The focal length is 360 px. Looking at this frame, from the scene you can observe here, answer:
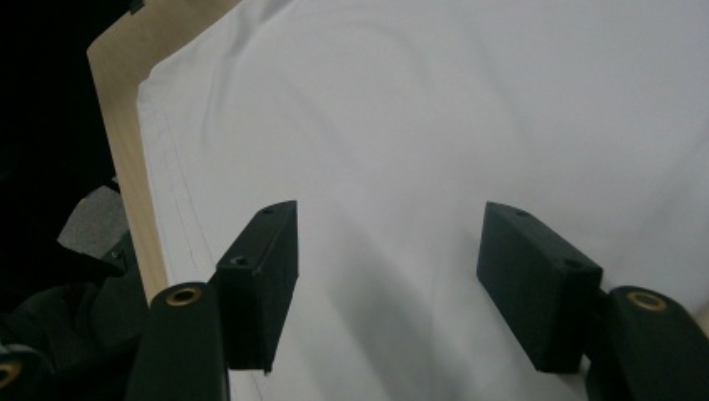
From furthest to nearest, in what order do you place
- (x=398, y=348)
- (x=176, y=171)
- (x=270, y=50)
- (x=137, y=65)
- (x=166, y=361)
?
(x=137, y=65), (x=270, y=50), (x=176, y=171), (x=398, y=348), (x=166, y=361)

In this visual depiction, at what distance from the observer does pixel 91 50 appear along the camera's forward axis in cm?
43.7

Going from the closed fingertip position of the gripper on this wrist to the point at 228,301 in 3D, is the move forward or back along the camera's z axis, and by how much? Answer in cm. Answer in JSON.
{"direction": "back", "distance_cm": 4.2}

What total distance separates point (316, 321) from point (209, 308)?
65 millimetres

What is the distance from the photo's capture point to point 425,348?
0.342 feet

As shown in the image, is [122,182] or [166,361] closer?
[166,361]

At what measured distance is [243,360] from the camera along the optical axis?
73 mm

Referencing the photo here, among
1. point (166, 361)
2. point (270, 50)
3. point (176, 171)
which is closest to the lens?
point (166, 361)

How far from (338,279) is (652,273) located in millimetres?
89

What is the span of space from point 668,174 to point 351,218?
0.10m

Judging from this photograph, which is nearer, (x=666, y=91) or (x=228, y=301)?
(x=228, y=301)

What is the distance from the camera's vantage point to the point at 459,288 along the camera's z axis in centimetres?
9.8

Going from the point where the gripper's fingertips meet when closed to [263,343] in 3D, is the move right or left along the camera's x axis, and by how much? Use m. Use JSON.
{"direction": "left", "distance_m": 0.027}

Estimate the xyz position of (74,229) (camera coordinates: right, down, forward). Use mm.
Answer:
(-1250, 126, 1615)

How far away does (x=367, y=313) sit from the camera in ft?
0.38

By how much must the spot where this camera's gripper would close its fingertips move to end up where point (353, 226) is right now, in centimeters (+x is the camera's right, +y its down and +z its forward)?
(-0.9, 0.1, 2.4)

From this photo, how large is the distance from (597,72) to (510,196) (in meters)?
0.06

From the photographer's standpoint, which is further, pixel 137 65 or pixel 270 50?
pixel 137 65

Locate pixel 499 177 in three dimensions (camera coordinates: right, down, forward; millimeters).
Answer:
(49, -8, 121)

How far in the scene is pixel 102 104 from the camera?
320 mm

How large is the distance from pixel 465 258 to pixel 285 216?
0.167 feet

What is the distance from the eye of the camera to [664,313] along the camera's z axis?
60mm

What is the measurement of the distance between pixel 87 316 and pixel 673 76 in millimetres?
448

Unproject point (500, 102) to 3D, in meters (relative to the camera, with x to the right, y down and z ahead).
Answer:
(0.055, -0.037, 0.136)

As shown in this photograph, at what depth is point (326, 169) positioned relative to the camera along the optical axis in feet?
0.52

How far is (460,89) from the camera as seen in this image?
0.15 meters

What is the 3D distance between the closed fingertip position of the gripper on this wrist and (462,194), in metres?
0.03
